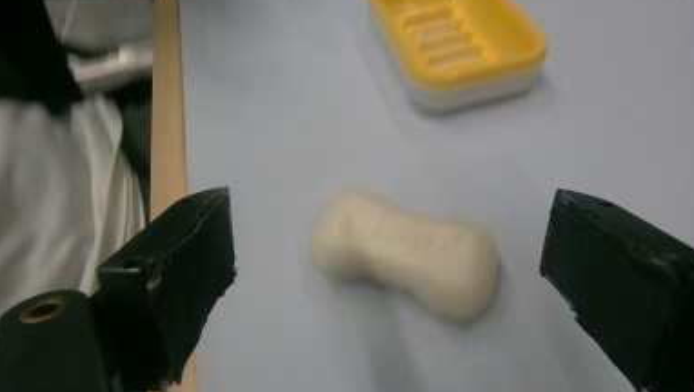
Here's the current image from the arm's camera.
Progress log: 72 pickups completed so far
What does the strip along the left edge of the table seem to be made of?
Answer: Light-coloured wood
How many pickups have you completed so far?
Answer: I have completed 72 pickups so far.
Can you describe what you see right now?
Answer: A cream-coloured bar of soap lies on a pale tabletop between my black gripper fingers, with a yellow and white soap dish behind it and some white fabric off to the left.
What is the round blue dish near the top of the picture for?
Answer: The dish near the top isn't round and blue; it's rectangular, yellow and white, and looks like a soap dish.
Pick the farther one: the spot at (413, 260) or the spot at (2, 289). Format: JSON
Answer: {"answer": "spot at (2, 289)"}
Checking: how far is the spot at (31, 189) from my camera right now (inches)? Format: JSON
Answer: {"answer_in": 10.9}
Please tell me the depth of the soap bar at (406, 253) as seen from the camera. [inches] Format: JSON
Answer: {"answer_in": 7.4}
